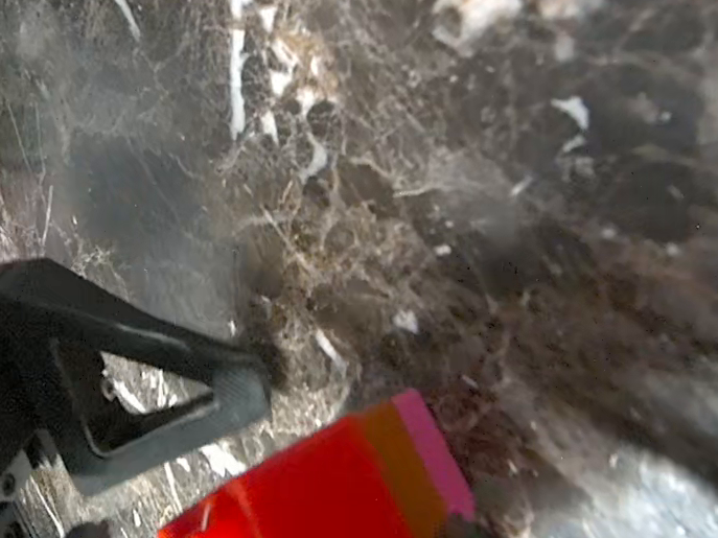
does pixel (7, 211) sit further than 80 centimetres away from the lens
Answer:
no
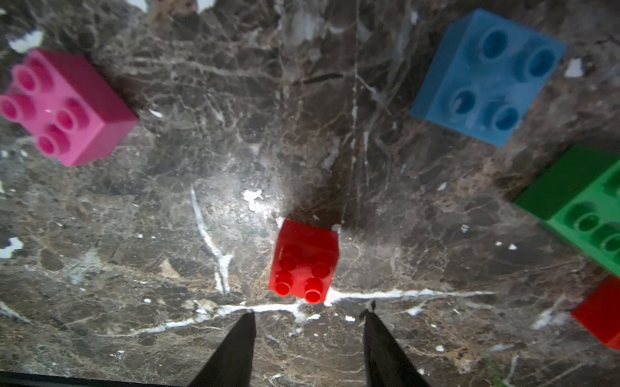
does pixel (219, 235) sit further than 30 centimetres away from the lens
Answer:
no
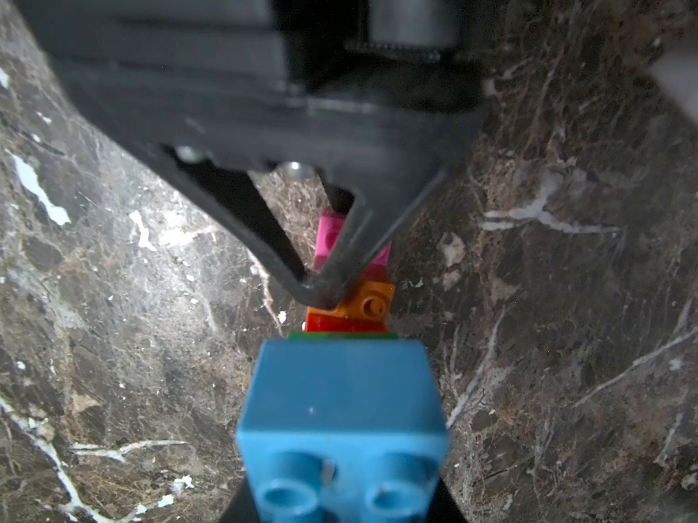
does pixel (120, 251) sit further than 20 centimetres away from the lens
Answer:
no
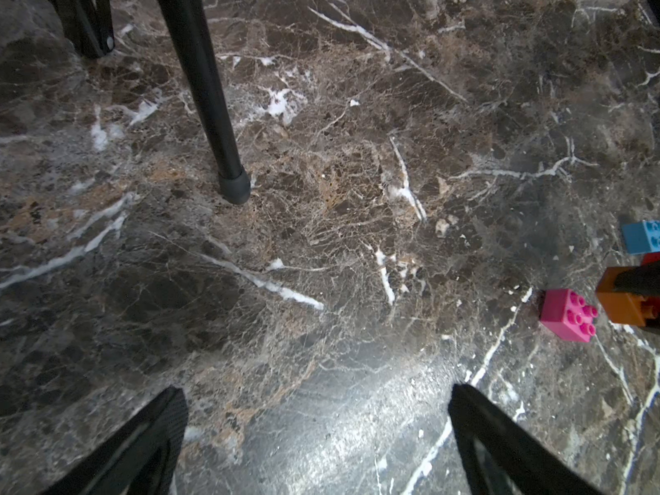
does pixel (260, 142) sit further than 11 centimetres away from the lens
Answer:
yes
